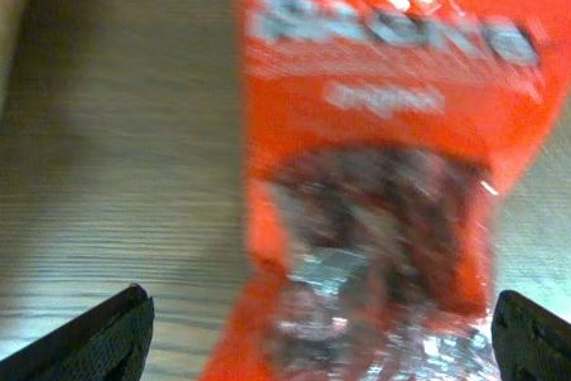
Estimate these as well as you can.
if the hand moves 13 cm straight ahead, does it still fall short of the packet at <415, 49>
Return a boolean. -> false
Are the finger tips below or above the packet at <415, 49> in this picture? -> below
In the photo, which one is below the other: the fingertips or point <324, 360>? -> point <324, 360>
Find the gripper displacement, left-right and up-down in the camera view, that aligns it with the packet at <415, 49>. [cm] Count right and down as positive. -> [3.2, -4.8]
